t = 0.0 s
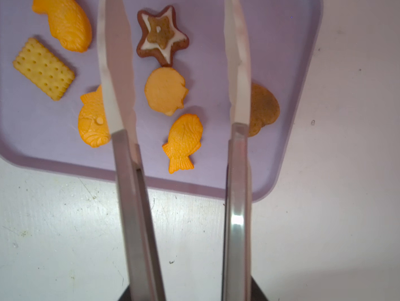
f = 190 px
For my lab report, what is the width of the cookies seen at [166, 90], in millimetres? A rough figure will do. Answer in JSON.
{"value_mm": 40}

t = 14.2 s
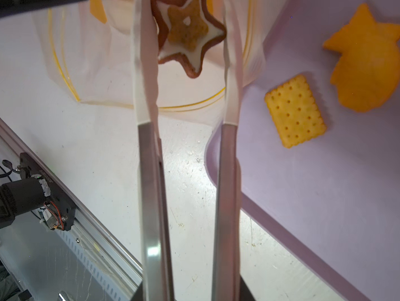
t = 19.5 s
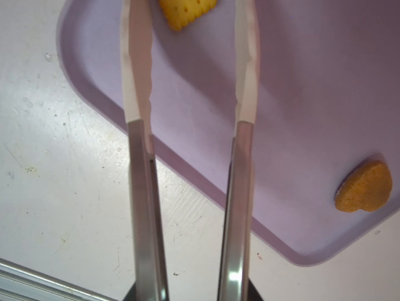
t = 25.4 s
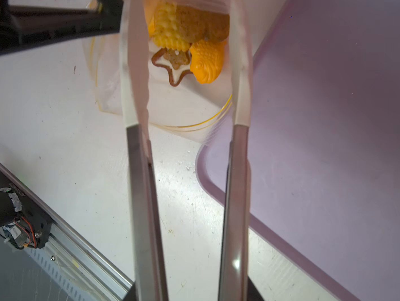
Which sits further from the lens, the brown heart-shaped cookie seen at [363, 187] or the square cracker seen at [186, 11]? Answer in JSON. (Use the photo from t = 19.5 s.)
{"value": "brown heart-shaped cookie"}

